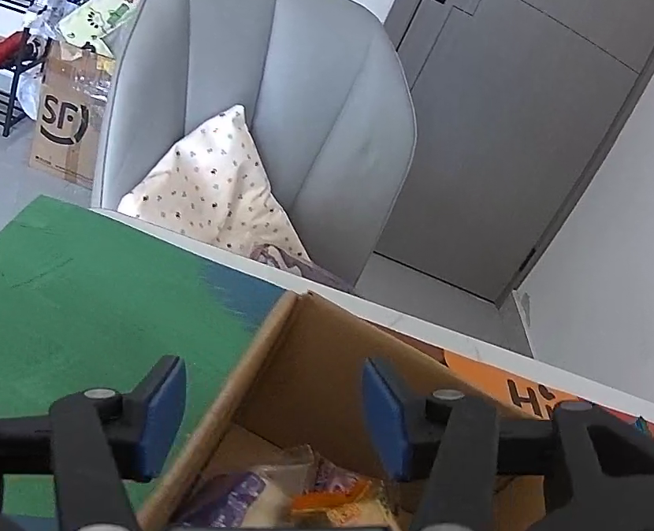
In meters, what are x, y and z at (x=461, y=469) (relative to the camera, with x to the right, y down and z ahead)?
(0.019, 0.029, 0.079)

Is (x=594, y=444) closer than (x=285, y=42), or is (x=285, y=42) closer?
(x=594, y=444)

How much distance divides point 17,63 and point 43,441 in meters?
1.780

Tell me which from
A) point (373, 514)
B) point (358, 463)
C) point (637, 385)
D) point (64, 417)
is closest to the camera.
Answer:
point (64, 417)

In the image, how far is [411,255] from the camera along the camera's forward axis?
202.6 centimetres

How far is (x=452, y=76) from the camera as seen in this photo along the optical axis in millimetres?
1683

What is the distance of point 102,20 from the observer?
131.3 cm

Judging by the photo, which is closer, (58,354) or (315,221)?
(58,354)

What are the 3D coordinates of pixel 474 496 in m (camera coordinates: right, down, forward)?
(0.020, 0.030, 0.072)

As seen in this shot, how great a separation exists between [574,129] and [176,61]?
1489 mm

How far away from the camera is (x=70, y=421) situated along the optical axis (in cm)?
8.6

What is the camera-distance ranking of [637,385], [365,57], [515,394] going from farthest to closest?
1. [637,385]
2. [365,57]
3. [515,394]

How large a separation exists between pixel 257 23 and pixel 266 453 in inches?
23.65

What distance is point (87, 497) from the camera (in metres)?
0.067

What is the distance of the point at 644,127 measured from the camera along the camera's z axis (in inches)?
62.80

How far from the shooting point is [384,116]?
31.96 inches

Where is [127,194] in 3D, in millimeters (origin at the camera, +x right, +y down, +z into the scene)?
(-219, -78, 618)

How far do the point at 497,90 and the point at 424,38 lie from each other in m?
0.283

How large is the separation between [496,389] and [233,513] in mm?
291

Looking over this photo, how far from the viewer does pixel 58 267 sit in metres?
0.344

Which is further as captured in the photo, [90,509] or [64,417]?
[64,417]

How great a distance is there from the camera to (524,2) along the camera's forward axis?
154.7 cm

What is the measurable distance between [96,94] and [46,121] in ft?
0.635
